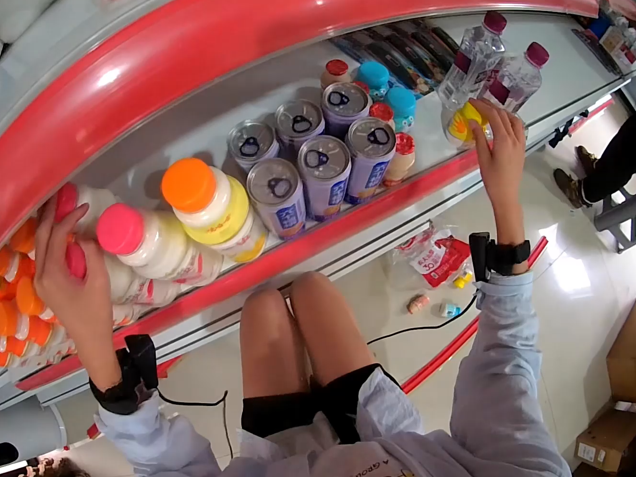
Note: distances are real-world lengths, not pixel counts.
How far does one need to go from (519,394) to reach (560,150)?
1676 millimetres

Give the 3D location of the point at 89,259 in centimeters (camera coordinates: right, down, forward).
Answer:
(-18.7, 1.7, 19.0)

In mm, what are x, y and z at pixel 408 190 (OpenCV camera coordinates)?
(131, -69, 408)

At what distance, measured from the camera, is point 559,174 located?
1197 millimetres

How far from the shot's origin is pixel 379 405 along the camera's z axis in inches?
18.32

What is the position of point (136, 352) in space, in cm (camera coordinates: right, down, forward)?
(-18.7, 11.9, 24.9)

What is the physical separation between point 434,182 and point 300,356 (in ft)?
1.38

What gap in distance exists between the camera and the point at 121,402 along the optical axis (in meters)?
0.21

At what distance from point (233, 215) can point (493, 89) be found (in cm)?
40.2

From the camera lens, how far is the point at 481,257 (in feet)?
1.22

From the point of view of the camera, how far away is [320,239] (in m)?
0.40

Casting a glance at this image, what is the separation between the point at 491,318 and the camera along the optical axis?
0.34m

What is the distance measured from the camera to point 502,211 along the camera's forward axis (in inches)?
12.84

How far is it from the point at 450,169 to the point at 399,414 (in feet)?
1.43

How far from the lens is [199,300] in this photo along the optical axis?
0.37 meters

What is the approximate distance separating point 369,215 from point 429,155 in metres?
0.14

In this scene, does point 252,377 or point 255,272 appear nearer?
point 255,272

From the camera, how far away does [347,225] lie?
398 mm

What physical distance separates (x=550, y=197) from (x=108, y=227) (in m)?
1.92
